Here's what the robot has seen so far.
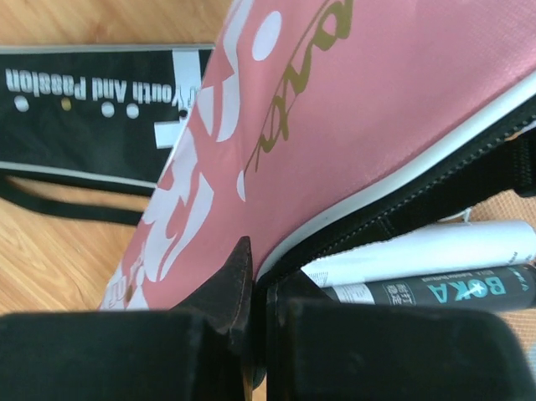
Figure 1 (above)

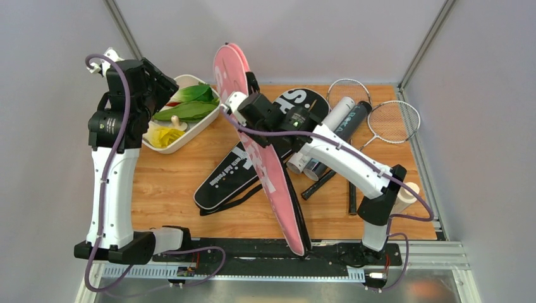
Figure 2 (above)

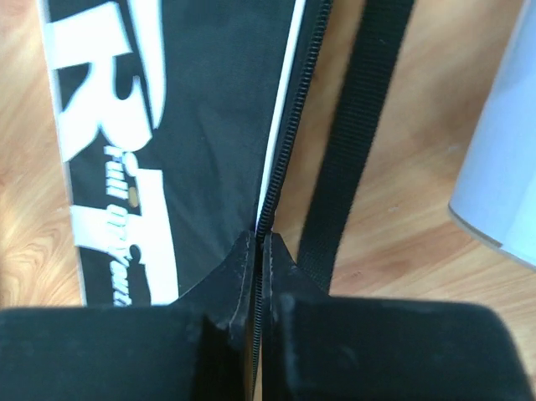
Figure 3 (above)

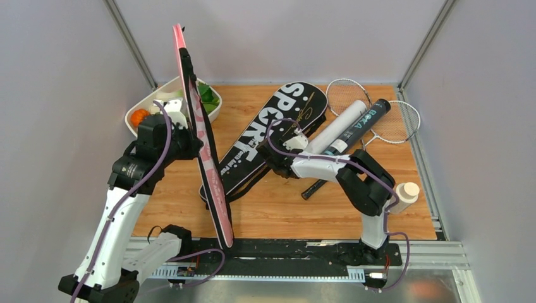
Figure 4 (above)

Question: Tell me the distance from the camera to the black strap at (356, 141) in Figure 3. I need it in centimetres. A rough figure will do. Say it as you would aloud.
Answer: fifteen centimetres

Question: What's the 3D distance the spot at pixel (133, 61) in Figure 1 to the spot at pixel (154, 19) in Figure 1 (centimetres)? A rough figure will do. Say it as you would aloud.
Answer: five centimetres

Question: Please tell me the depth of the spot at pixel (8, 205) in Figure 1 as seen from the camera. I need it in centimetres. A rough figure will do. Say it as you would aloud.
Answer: thirty-five centimetres

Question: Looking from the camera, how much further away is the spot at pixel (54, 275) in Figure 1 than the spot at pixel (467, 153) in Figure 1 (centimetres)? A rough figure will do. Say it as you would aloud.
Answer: thirty-one centimetres

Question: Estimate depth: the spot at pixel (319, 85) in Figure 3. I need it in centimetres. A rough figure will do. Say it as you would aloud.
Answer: fifteen centimetres

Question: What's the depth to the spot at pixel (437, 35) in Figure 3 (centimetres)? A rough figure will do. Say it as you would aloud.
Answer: thirteen centimetres

